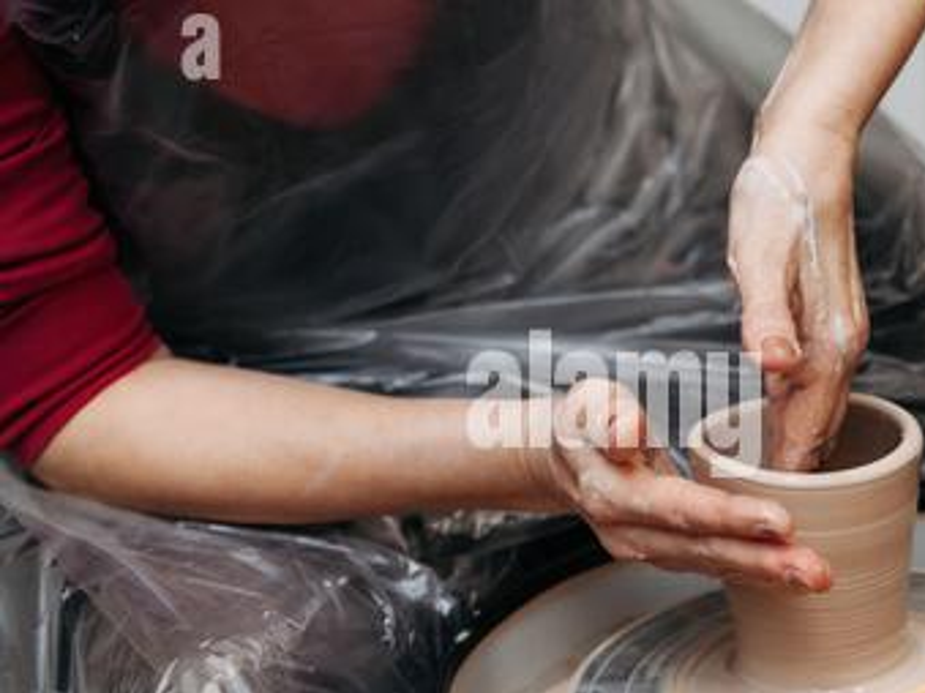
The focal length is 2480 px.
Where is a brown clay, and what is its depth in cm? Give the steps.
Pixel: (841, 536)
Edge pixels: (817, 686), (852, 396)
Span in the image = √((852 − 817)² + (686 − 396)²) = 292 px
True span ≈ 15.5 cm
Depth = focal length × true span / span in the image = 2480 × 15.5 / 292 = 131.6 cm
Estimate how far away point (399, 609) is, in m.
1.437
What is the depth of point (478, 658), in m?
1.409
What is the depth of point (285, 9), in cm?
144.2
